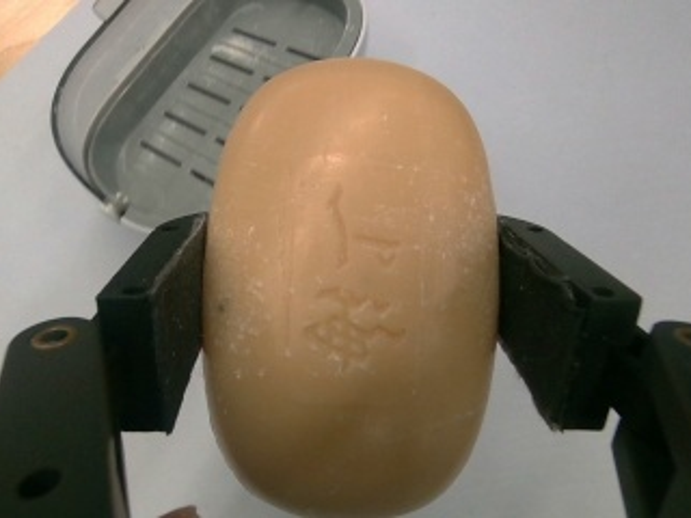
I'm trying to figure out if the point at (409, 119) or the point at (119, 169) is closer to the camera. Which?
The point at (409, 119) is closer to the camera.
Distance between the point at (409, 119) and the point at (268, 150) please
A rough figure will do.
Looks like 3 cm.
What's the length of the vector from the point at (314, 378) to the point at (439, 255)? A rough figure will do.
Close to 3 cm.
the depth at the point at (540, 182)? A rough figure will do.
Depth: 22 cm.
